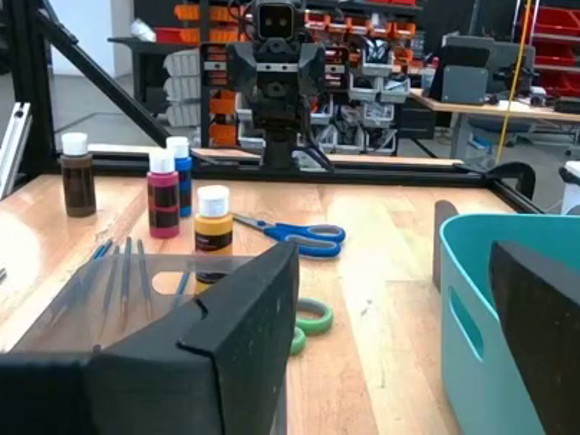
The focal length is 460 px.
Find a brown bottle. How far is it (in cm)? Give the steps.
Pixel: (76, 161)
Edges: (74, 132), (80, 215)
Apparent size = √((80 − 74)² + (215 − 132)²) = 83 px
Actual size ≈ 10.1 cm
Depth = focal length × actual size / apparent size = 460 × 10.1 / 83 = 56.0 cm
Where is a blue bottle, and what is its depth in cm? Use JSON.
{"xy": [178, 142], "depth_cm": 56.7}
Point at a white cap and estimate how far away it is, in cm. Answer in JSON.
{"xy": [213, 200], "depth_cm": 42.3}
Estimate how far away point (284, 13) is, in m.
0.579
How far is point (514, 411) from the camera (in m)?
0.220
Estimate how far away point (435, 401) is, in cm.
32.5
